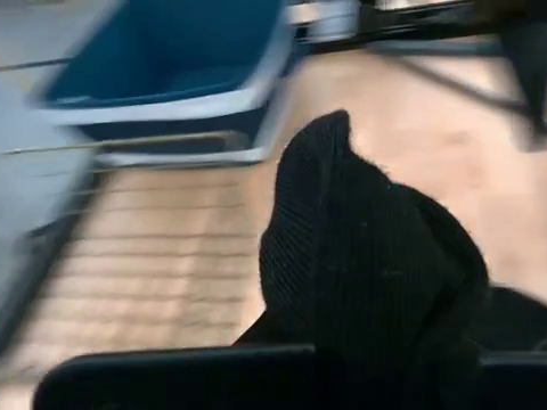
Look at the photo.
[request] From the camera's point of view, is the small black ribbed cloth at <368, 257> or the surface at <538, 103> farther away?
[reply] surface at <538, 103>
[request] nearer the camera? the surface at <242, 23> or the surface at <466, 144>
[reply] surface at <466, 144>
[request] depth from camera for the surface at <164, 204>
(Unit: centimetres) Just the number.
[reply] 47.3
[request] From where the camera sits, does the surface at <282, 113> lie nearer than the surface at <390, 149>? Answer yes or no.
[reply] no
